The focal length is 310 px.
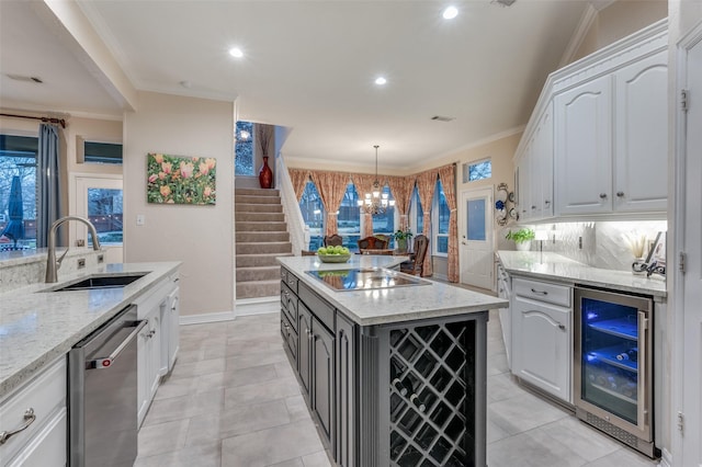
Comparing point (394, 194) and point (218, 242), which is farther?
point (394, 194)

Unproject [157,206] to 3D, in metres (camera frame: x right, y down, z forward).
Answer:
(-2.43, -0.34, 3.87)

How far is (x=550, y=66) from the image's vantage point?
3.36 m

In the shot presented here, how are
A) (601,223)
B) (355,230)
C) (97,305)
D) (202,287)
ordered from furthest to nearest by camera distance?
(355,230) → (202,287) → (601,223) → (97,305)

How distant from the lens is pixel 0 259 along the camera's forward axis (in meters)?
1.61

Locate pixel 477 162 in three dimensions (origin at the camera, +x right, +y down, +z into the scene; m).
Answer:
(2.68, -1.49, 6.50)

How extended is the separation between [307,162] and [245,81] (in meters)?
4.06

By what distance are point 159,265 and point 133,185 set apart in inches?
68.8

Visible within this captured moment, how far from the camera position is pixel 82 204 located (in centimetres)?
457

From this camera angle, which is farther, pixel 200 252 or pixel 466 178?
pixel 466 178

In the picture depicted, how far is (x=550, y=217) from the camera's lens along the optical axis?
2.69 m

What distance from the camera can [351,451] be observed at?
1.30 m

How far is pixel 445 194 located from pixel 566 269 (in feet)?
16.4

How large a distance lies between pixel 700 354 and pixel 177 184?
4.64m

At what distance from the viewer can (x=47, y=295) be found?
153cm

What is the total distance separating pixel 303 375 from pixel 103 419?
1.17 m

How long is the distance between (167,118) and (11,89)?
6.33ft

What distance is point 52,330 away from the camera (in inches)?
40.6

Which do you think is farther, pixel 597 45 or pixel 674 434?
pixel 597 45

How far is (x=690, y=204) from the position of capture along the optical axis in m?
1.35

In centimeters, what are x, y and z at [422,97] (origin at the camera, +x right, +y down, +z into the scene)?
(96, -183, 412)

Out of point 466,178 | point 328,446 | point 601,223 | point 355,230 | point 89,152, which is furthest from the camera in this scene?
point 355,230

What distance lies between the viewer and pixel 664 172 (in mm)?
1792
